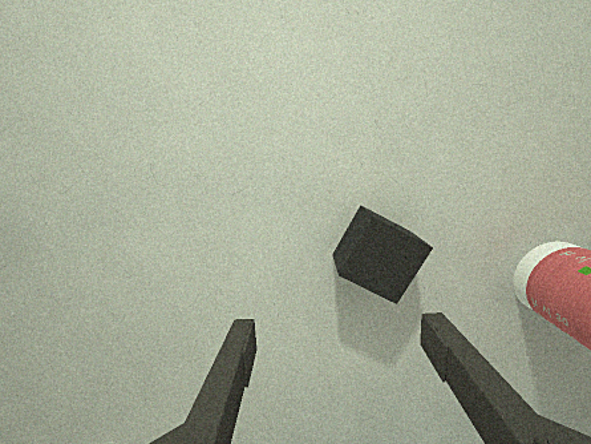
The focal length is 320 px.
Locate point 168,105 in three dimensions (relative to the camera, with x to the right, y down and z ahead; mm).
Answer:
(-88, -80, 227)

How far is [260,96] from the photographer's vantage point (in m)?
0.225

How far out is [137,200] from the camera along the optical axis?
9.50 inches

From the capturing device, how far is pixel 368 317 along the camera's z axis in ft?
0.848

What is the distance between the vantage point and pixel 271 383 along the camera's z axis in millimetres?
273

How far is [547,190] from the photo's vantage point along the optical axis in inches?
9.26

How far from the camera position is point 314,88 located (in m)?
0.223

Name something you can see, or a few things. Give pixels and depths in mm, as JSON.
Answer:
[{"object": "cube", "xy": [380, 254], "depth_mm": 202}]

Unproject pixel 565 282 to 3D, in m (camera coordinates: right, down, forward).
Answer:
(0.171, 0.039, 0.205)

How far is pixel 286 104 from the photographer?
0.226 metres

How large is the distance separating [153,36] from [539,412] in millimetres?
423

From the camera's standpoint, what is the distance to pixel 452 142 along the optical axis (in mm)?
229
